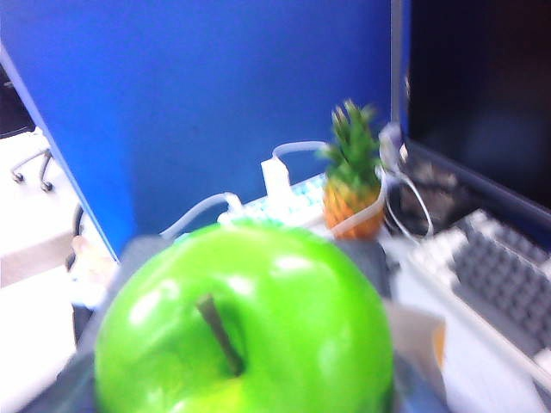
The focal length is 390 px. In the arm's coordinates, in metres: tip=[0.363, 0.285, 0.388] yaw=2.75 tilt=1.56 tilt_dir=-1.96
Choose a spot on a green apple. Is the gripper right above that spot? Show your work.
Green apple: pixel (245, 332)
Going straight down, the gripper lands at: (243, 357)
Offset right in the picture ≈ 0.004 m
Offset up in the picture ≈ -0.007 m, ignoring height (the point only appears above the landing spot because of the viewpoint)
Picture right, in the arm's axes = (cos(yaw), sin(yaw)) = (cos(2.75), sin(2.75)) = (-0.924, 0.382)
Picture up, in the arm's axes = (-sin(yaw), cos(yaw)) = (-0.382, -0.924)
Move = offset right × picture right + offset up × picture up = 0.004 × (-0.924, 0.382) + (-0.007) × (-0.382, -0.924) = (-0.001, 0.008) m
New position = tip + move = (0.363, 0.285) + (-0.001, 0.008) = (0.362, 0.293) m
Distance to move = √((-0.001)² + 0.008²) = 0.008 m
Lined up (within 0.02 m)? 0.008 < 0.02, so yes
